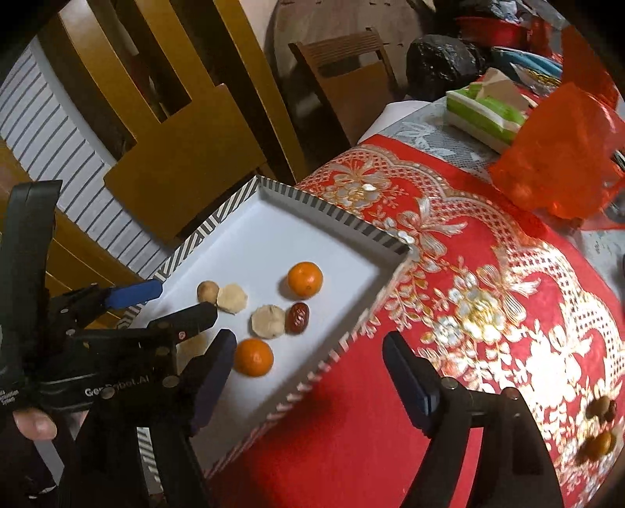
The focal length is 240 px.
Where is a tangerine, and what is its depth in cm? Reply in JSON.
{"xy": [304, 279], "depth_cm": 20.9}
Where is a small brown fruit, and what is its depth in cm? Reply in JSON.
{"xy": [298, 314], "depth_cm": 20.5}
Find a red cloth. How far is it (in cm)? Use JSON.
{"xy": [348, 447], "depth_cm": 15.0}
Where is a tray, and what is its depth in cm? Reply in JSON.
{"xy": [272, 226], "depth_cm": 29.0}
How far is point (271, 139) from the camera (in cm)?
68.1
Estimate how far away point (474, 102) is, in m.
0.243
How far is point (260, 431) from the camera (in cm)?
15.1
